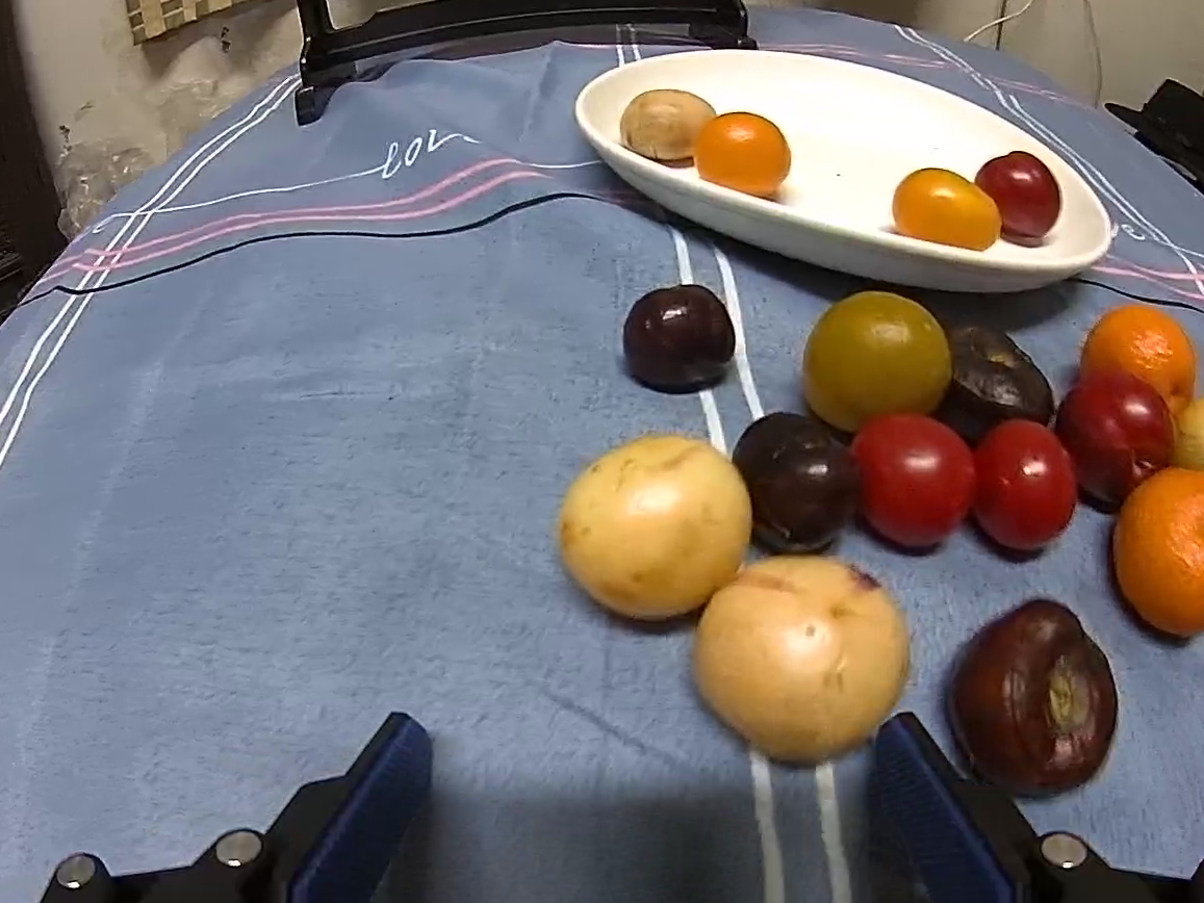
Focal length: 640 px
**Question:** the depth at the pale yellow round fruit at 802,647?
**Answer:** 10.6 cm.

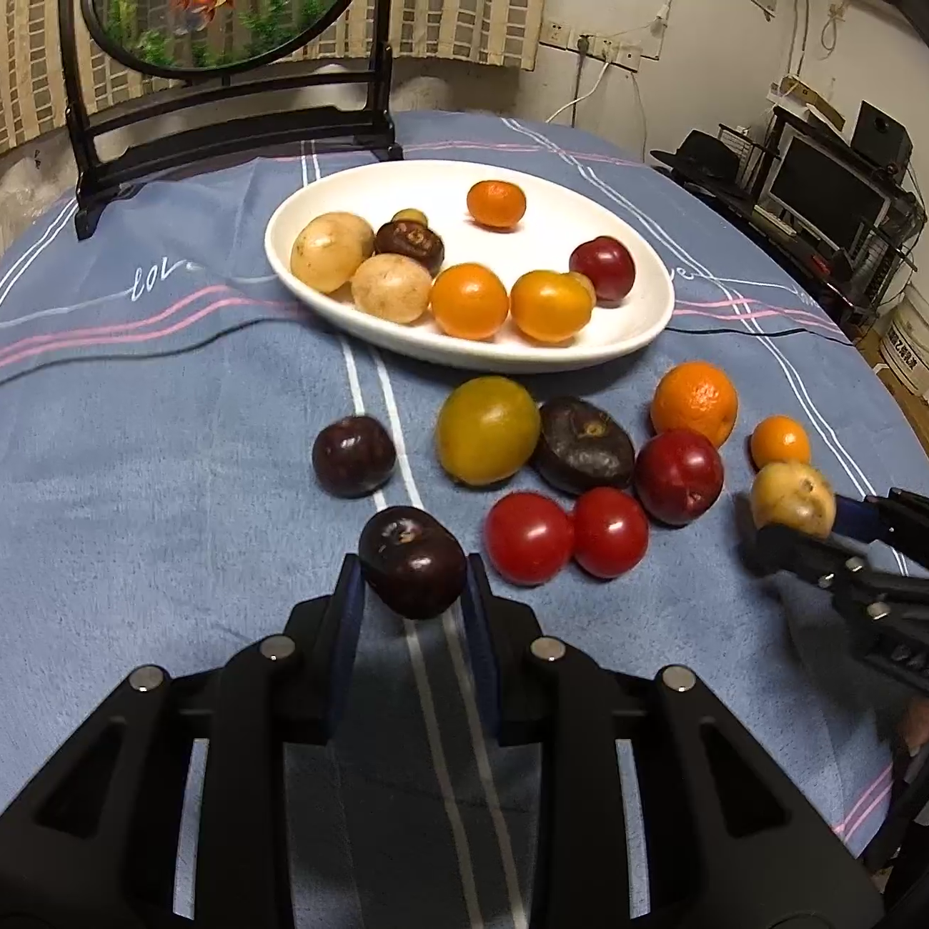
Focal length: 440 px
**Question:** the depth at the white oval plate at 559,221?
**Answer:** 29.9 cm.

